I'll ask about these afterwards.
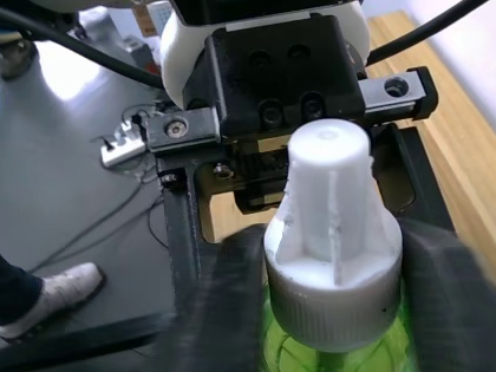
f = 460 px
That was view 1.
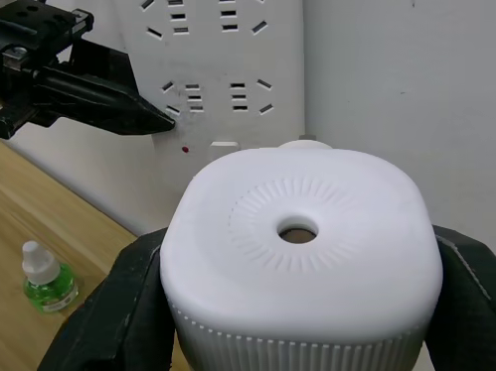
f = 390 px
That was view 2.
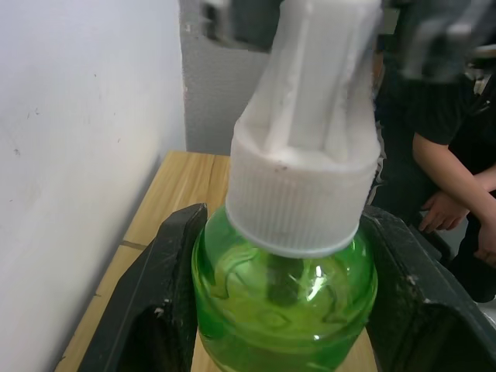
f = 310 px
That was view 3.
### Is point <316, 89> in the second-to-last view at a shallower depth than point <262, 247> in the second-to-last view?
No

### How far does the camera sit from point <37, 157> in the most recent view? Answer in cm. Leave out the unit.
24.5

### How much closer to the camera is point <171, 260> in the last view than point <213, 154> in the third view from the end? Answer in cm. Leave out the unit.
6.4

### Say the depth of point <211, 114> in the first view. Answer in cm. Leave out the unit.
12.6

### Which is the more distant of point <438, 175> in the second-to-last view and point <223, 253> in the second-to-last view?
point <438, 175> in the second-to-last view

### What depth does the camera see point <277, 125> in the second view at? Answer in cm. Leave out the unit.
21.3

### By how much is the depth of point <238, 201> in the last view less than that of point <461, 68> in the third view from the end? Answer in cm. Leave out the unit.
41.4

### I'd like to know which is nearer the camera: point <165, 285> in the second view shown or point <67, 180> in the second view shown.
point <165, 285> in the second view shown

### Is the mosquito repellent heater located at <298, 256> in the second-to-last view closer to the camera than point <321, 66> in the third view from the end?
Yes

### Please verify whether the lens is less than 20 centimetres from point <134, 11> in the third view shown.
No

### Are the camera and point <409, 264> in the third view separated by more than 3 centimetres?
Yes

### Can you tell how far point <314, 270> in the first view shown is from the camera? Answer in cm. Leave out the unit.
7.8

